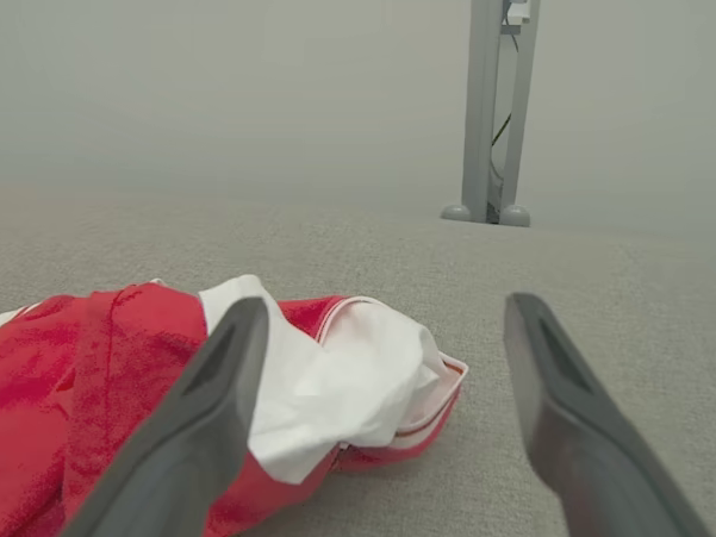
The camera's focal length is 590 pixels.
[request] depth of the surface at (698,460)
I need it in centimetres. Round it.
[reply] about 26 cm
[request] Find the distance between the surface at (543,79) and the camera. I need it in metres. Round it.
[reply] about 0.67 m
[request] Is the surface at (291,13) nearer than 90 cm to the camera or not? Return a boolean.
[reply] true
